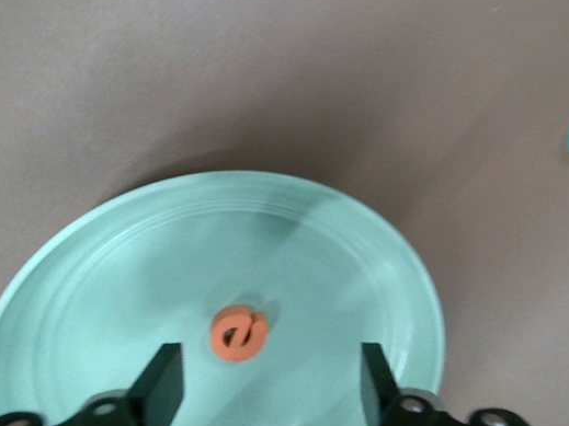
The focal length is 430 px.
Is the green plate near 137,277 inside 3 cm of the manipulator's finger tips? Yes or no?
No.
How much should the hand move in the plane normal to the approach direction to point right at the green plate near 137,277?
Left: 5.8 cm and up: 2.8 cm.
